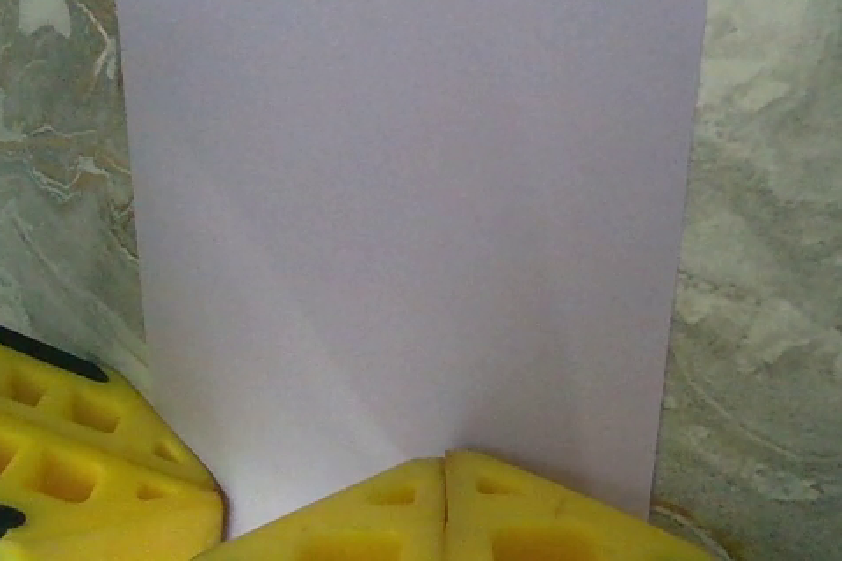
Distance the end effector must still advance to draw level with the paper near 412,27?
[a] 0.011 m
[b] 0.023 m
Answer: b
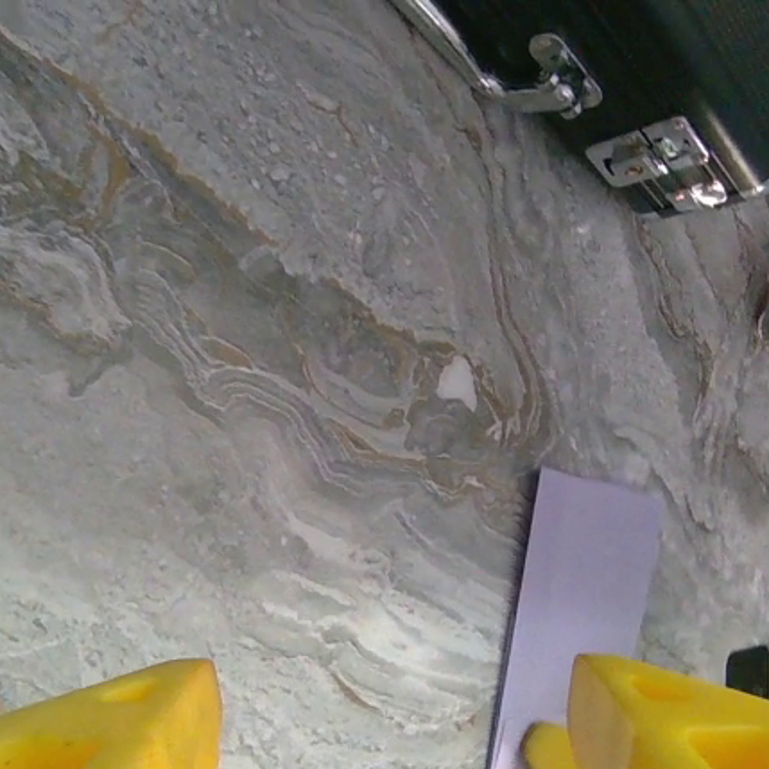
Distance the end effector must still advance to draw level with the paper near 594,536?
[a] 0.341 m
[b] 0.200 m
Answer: b
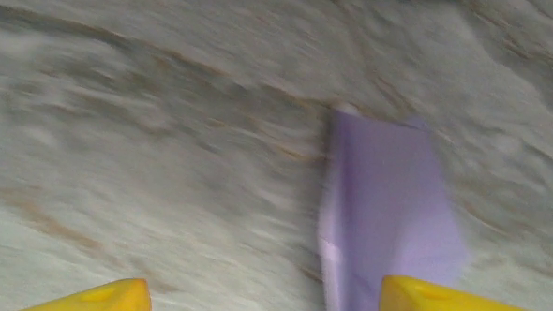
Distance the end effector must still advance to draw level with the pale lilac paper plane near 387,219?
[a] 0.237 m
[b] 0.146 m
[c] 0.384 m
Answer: b
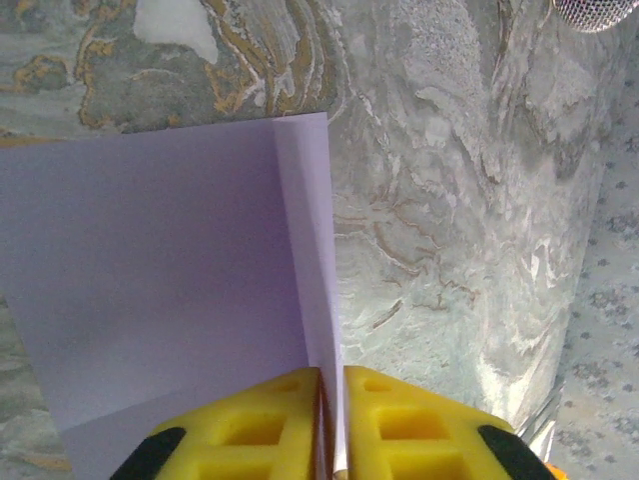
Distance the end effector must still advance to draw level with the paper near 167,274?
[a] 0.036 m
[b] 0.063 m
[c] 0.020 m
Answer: c
